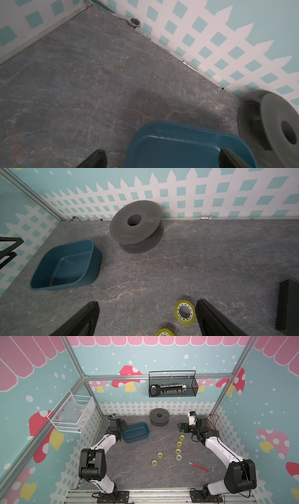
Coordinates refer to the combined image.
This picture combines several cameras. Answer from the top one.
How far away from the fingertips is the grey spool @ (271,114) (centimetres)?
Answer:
35 cm
